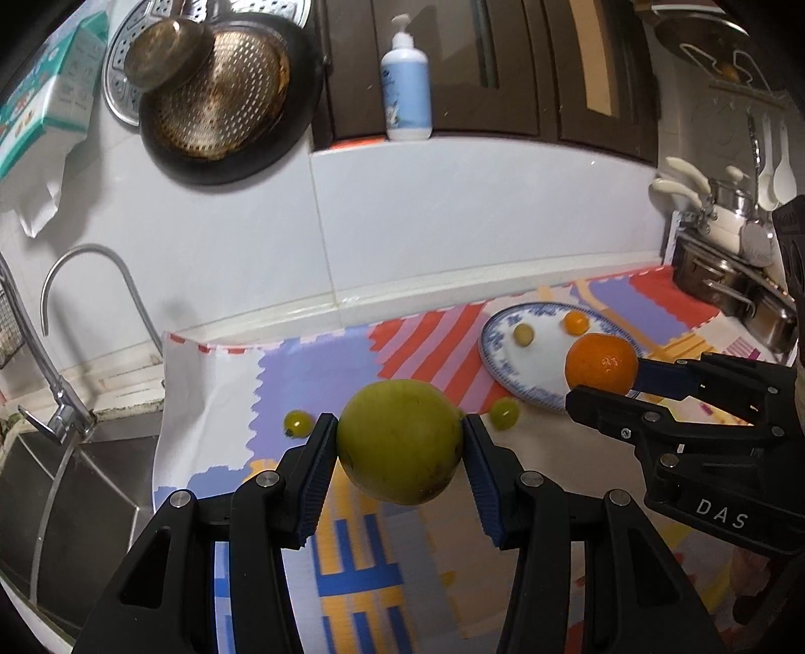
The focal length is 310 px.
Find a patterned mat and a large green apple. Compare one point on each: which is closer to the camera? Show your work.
Patterned mat: at (322, 362), depth ≈ 37.7 cm
Large green apple: at (400, 453), depth ≈ 9.6 cm
Depths: 9.6 < 37.7
Answer: large green apple
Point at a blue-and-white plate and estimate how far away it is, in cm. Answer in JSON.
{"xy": [491, 352], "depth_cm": 34.7}
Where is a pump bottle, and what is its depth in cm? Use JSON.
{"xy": [406, 91], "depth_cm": 28.4}
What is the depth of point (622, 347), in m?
0.118
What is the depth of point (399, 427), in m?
0.099
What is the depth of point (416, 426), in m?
0.099
